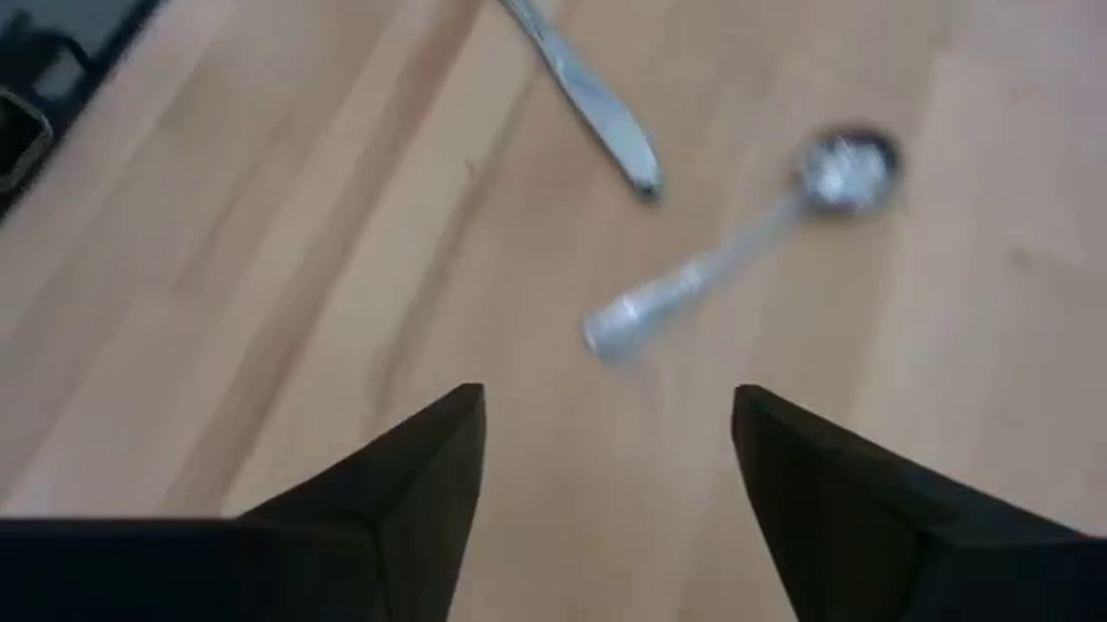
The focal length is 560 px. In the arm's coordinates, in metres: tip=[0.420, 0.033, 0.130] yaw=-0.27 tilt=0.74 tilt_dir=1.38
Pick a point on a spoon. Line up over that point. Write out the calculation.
Spoon: pixel (744, 244)
Spot straight below the gripper: (604, 477)
Offset right in the image: about 0.068 m
Offset up in the image: about 0.104 m
Image right, in the arm's axes = (cos(yaw), sin(yaw)) = (cos(-0.27), sin(-0.27)) = (0.964, -0.267)
Image up, in the arm's axes = (-sin(yaw), cos(yaw)) = (0.267, 0.964)
Move = offset right * image right + offset up * image up = 0.068 * (0.964, -0.267) + 0.104 * (0.267, 0.964) = (0.093, 0.082) m
Goal = tip + move = (0.420, 0.033) + (0.093, 0.082) = (0.513, 0.115) m
Distance to move = sqrt(0.093^2 + 0.082^2) = 0.124 m
Lined up before the move (within 0.02 m)? 0.124 >= 0.02, so no
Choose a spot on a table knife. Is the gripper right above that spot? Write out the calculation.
Table knife: pixel (588, 87)
Spot straight below the gripper: (604, 477)
Offset right in the image: about -0.003 m
Offset up in the image: about 0.198 m
Image right, in the arm's axes = (cos(yaw), sin(yaw)) = (cos(-0.27), sin(-0.27)) = (0.964, -0.267)
Image up, in the arm's axes = (-sin(yaw), cos(yaw)) = (0.267, 0.964)
Move = offset right * image right + offset up * image up = -0.003 * (0.964, -0.267) + 0.198 * (0.267, 0.964) = (0.050, 0.192) m
Goal = tip + move = (0.420, 0.033) + (0.050, 0.192) = (0.470, 0.225) m
Distance to move = sqrt(0.050^2 + 0.192^2) = 0.198 m
Lined up (within 0.02 m)? 0.198 >= 0.02, so no
